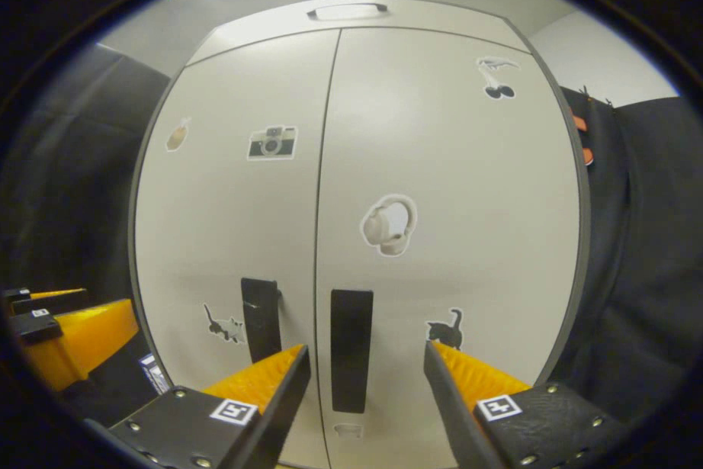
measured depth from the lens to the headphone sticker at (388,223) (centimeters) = 17.6
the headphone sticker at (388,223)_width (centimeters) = 3.8
